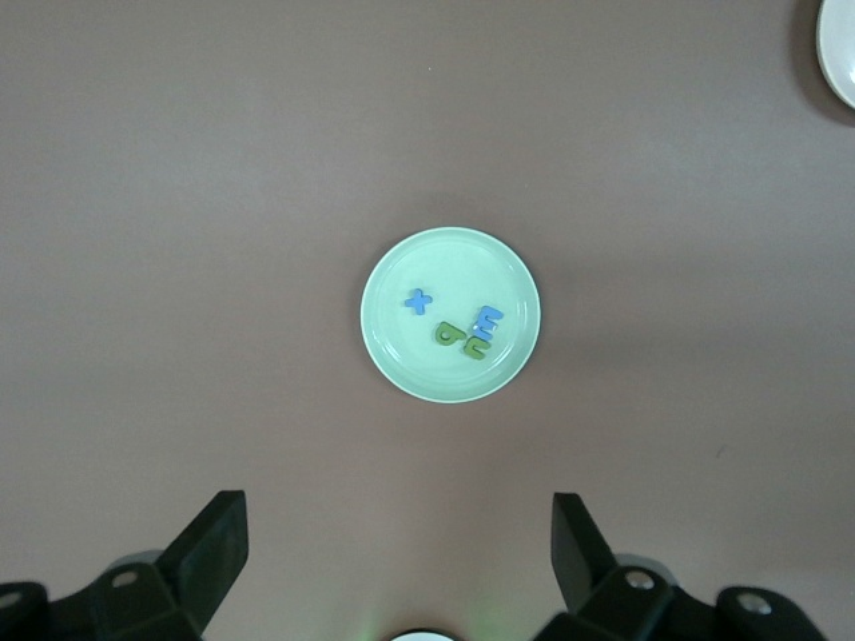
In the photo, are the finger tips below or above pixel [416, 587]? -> The finger tips appear above pixel [416, 587] in the photo.
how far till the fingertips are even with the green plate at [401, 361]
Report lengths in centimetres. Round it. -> Something like 44 centimetres.
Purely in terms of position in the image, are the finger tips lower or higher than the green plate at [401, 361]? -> In the image, the finger tips appear lower than the green plate at [401, 361].
